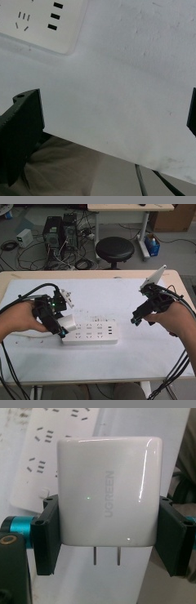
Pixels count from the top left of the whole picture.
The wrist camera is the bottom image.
1. Depth of the white power strip at (39, 460) from the viewer in mm? Tell me briefly.
231 millimeters.
2. Order the spot at pixel (109, 469) and the spot at pixel (164, 465) by distance to the camera: which is closest? Tell me briefly.
The spot at pixel (109, 469) sits closer.
3. Camera-to-spot at pixel (25, 419) range in mm? Tell me briefly.
255 millimeters from the camera.
4. ok so the spot at pixel (80, 528) and the spot at pixel (143, 425), which one is further away from the camera in this shot
Tell me briefly.
The farther one is the spot at pixel (143, 425).
